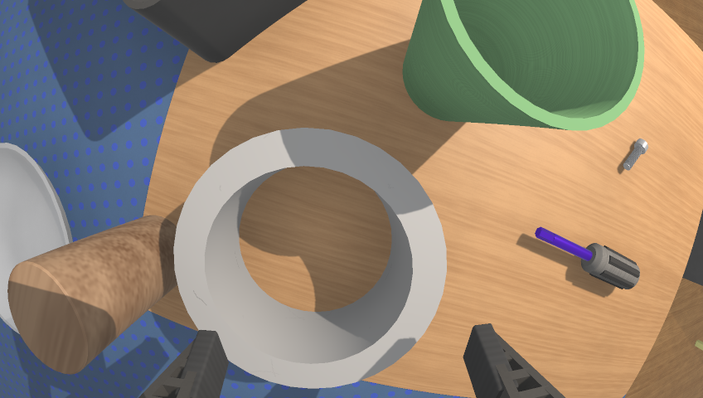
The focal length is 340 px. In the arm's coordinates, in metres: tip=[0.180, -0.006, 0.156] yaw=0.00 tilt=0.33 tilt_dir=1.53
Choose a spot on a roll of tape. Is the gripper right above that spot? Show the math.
Roll of tape: at (281, 327)
Where the gripper would land: (341, 277)
Error right in the image: about -0.028 m
Error up in the image: about -0.016 m
Image right, in the arm's axes = (cos(yaw), sin(yaw)) = (cos(0.00), sin(0.00)) = (1.000, 0.000)
Image up, in the arm's axes = (-sin(yaw), cos(yaw)) = (0.000, 1.000)
Move = error right * image right + error up * image up = -0.028 * (1.000, 0.000) + (-0.016) * (0.000, 1.000) = (-0.028, -0.016) m
New position = tip + move = (0.180, -0.006) + (-0.028, -0.016) = (0.152, -0.022) m
Distance to move = sqrt((-0.028)^2 + (-0.016)^2) = 0.032 m
Lined up (within 0.02 m)? 0.032 >= 0.02, so no
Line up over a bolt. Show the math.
Bolt: at (636, 152)
Where the gripper would land: (341, 277)
Error right in the image: about 0.183 m
Error up in the image: about 0.065 m
Image right, in the arm's axes = (cos(yaw), sin(yaw)) = (cos(0.00), sin(0.00)) = (1.000, 0.000)
Image up, in the arm's axes = (-sin(yaw), cos(yaw)) = (0.000, 1.000)
Move = error right * image right + error up * image up = 0.183 * (1.000, 0.000) + 0.065 * (0.000, 1.000) = (0.183, 0.065) m
New position = tip + move = (0.180, -0.006) + (0.183, 0.065) = (0.363, 0.059) m
Distance to move = sqrt(0.183^2 + 0.065^2) = 0.194 m
Lined up to begin with (within 0.02 m)? 0.194 >= 0.02, so no
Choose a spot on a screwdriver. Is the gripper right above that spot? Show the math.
Screwdriver: at (598, 260)
Where the gripper would land: (341, 277)
Error right in the image: about 0.144 m
Error up in the image: about 0.003 m
Image right, in the arm's axes = (cos(yaw), sin(yaw)) = (cos(0.00), sin(0.00)) = (1.000, 0.000)
Image up, in the arm's axes = (-sin(yaw), cos(yaw)) = (0.000, 1.000)
Move = error right * image right + error up * image up = 0.144 * (1.000, 0.000) + 0.003 * (0.000, 1.000) = (0.144, 0.003) m
New position = tip + move = (0.180, -0.006) + (0.144, 0.003) = (0.324, -0.003) m
Distance to move = sqrt(0.144^2 + 0.003^2) = 0.144 m
Lined up (within 0.02 m)? 0.144 >= 0.02, so no
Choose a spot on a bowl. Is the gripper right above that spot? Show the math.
Bowl: at (26, 216)
Where the gripper would land: (341, 277)
Error right in the image: about -0.207 m
Error up in the image: about 0.032 m
Image right, in the arm's axes = (cos(yaw), sin(yaw)) = (cos(0.00), sin(0.00)) = (1.000, 0.000)
Image up, in the arm's axes = (-sin(yaw), cos(yaw)) = (0.000, 1.000)
Move = error right * image right + error up * image up = -0.207 * (1.000, 0.000) + 0.032 * (0.000, 1.000) = (-0.207, 0.032) m
New position = tip + move = (0.180, -0.006) + (-0.207, 0.032) = (-0.027, 0.026) m
Distance to move = sqrt((-0.207)^2 + 0.032^2) = 0.209 m
Lined up (within 0.02 m)? 0.209 >= 0.02, so no
